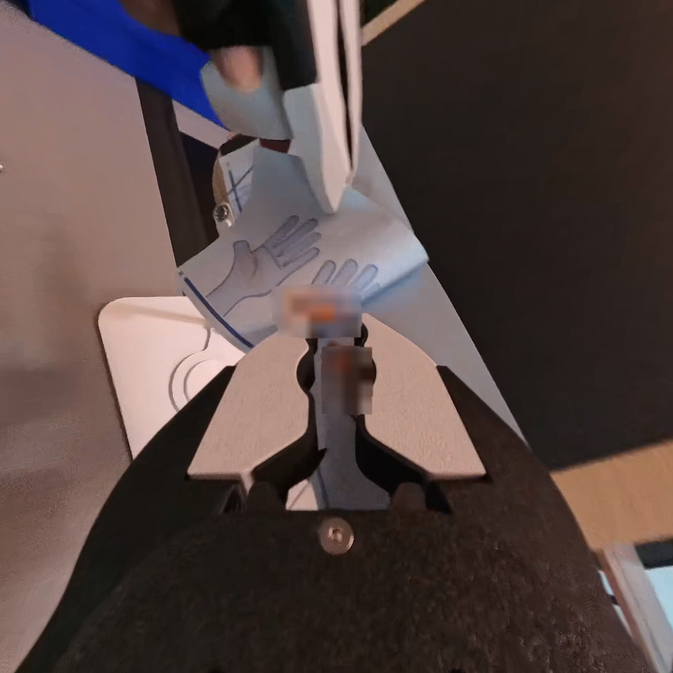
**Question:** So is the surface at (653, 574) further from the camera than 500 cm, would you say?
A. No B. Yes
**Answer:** A. No

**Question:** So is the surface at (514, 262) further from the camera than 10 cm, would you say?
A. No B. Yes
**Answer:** B. Yes

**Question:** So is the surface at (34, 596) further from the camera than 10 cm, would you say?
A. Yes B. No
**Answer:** A. Yes

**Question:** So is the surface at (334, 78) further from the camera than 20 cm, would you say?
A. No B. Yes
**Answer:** A. No

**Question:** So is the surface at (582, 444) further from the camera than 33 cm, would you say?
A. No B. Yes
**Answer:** A. No

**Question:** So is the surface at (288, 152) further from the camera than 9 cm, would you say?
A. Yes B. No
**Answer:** A. Yes

